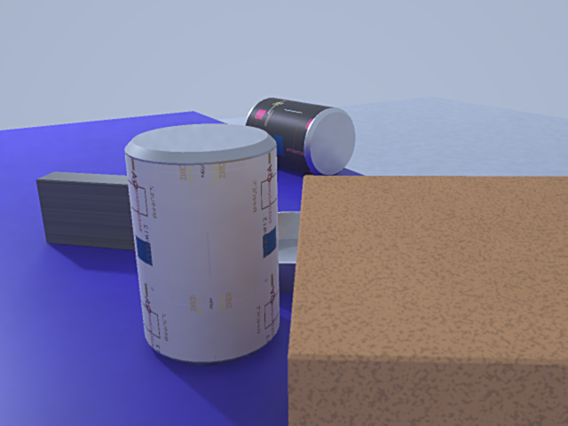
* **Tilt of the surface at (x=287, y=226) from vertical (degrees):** 20
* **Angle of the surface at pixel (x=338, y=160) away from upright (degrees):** 0
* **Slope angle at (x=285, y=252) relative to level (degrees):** 0
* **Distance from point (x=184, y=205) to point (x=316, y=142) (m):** 0.334
